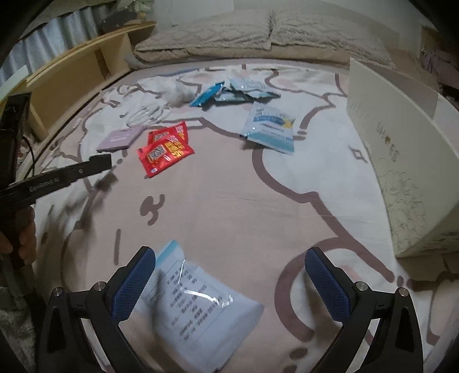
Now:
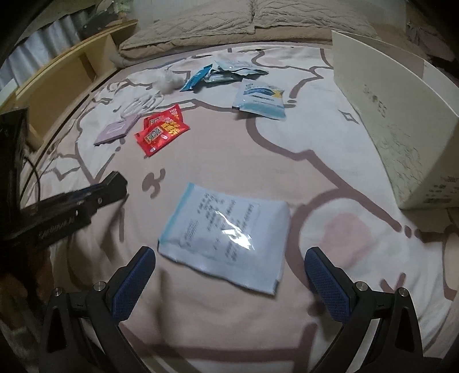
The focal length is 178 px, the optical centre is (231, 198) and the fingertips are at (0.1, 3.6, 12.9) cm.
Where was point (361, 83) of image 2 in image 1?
[375, 120]
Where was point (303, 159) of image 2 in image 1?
[307, 202]
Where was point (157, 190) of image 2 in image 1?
[155, 217]
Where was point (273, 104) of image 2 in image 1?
[283, 135]
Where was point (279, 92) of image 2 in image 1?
[289, 121]
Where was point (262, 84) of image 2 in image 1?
[274, 111]
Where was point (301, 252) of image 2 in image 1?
[292, 303]
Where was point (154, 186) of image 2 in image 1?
[152, 212]
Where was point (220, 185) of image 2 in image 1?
[218, 223]
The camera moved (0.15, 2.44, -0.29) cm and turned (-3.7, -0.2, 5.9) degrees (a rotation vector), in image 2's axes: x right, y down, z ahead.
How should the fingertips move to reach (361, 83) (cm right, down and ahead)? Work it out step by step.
Match in image 1: (375, 120)
Lens distortion: too large to triangulate
Depth ≈ 14.8 cm
Right of the camera ≈ 17.1 cm
Down from the camera ≈ -15.1 cm
Offset = (right, down, depth) - fingertips = (17.1, -15.1, 14.8) - (0.1, 3.6, 12.9) = (17.0, -18.7, 1.9) cm
Between the fingers? no
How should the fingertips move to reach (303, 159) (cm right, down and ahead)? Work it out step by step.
Match in image 1: (307, 202)
Lens distortion: too large to triangulate
Depth ≈ 16.0 cm
Right of the camera ≈ 7.0 cm
Down from the camera ≈ -3.8 cm
Offset = (right, down, depth) - fingertips = (7.0, -3.8, 16.0) - (0.1, 3.6, 12.9) = (6.9, -7.4, 3.1) cm
Between the fingers? no
